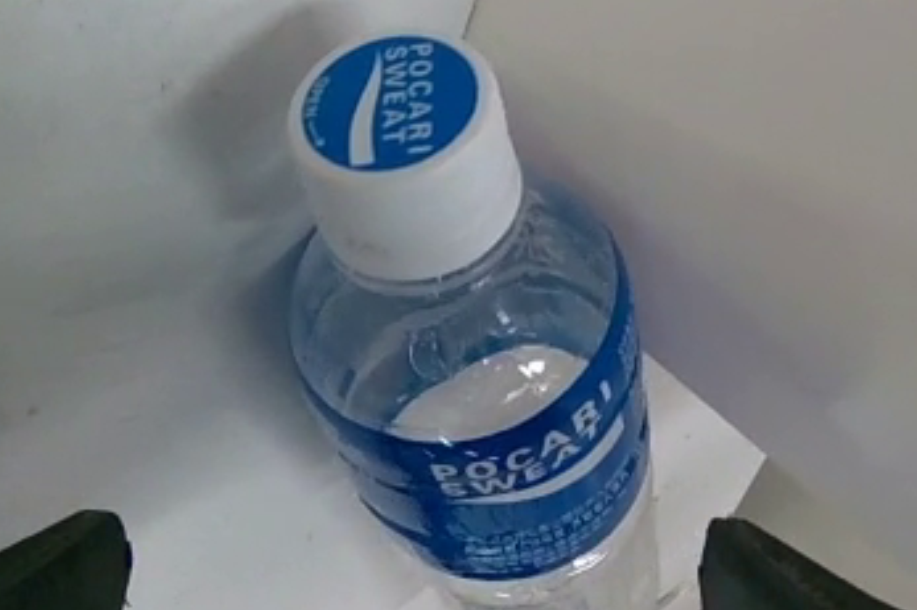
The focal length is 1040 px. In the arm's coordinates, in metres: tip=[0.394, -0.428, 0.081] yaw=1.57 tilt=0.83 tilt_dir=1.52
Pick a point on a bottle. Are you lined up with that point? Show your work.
Bottle: at (461, 310)
Where the gripper would land if lowered vertically: (147, 320)
Error right in the picture ≈ 0.032 m
Error up in the picture ≈ 0.010 m
Picture right, in the arm's axes = (cos(yaw), sin(yaw)) = (cos(1.57), sin(1.57)) = (0.001, 1.000)
Picture up, in the arm's axes = (-sin(yaw), cos(yaw)) = (-1.000, 0.001)
Move = error right * picture right + error up * picture up = 0.032 * (0.001, 1.000) + 0.010 * (-1.000, 0.001) = (-0.010, 0.032) m
New position = tip + move = (0.394, -0.428) + (-0.010, 0.032) = (0.384, -0.396) m
Distance to move = sqrt((-0.010)^2 + 0.032^2) = 0.034 m
Lined up (within 0.02 m)? 0.034 >= 0.02, so no
